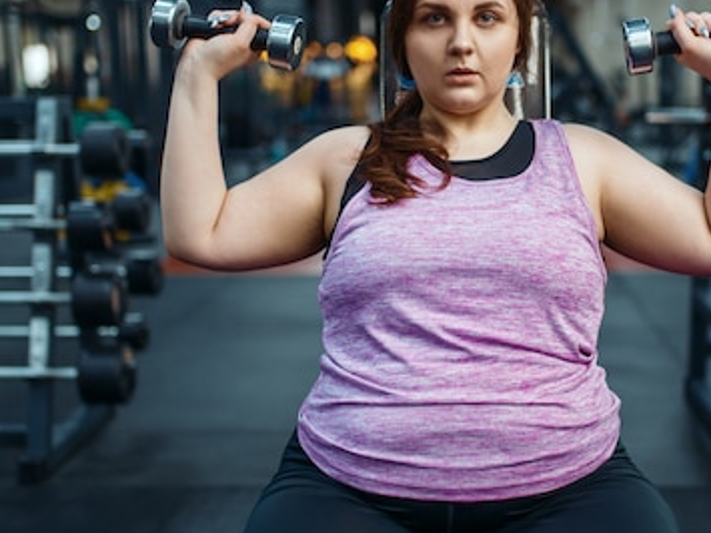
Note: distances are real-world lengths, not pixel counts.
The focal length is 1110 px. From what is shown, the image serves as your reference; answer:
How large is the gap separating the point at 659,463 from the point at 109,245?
1417 mm

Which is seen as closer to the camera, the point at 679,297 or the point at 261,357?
the point at 261,357

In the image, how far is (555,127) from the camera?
1310 mm

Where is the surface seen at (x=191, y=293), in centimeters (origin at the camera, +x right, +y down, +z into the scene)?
(-72, 12, 492)

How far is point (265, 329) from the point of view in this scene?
418cm

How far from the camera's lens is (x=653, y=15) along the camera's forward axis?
14.3 meters

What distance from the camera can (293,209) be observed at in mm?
1304

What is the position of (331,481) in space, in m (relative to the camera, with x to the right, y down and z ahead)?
(-0.02, 0.23, 1.17)

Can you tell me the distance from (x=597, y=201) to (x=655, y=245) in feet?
0.28

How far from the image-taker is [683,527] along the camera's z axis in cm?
223

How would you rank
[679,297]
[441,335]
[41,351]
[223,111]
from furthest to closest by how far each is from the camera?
1. [223,111]
2. [679,297]
3. [41,351]
4. [441,335]

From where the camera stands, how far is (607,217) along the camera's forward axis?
4.20 ft

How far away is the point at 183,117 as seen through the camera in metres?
1.29

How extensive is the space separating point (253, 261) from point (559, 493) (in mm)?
455

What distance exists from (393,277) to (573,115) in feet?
31.3

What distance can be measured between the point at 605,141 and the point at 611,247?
13 centimetres

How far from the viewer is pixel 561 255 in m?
1.16

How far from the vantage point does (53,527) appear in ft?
7.74

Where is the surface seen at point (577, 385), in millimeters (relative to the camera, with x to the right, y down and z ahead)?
(238, 127, 1175)

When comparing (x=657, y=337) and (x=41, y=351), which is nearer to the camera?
(x=41, y=351)

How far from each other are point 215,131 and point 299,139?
479 inches

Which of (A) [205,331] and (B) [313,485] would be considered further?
(A) [205,331]

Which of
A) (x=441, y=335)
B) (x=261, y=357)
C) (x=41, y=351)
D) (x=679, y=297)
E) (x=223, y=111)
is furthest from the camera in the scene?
(x=223, y=111)
